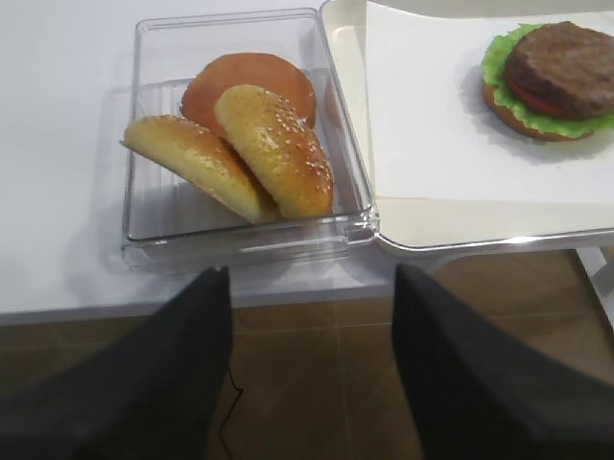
The distance of the surface at (122, 164) from the surface at (587, 264) is about 1151 mm.
The distance of the surface at (257, 195) from the surface at (343, 314) is about 894 mm.
The distance of the surface at (59, 284) from the surface at (157, 364) is about 242 mm.
The z-distance from the camera to the surface at (59, 284) is 279 mm.
The camera depth at the surface at (557, 340) is 1040 mm.
The distance between the lens and the surface at (122, 164) is 333 mm.
Measured from the camera, the surface at (157, 364) is 72 mm away.
From where the picture was taken, the surface at (587, 264) is about 1141 mm away.
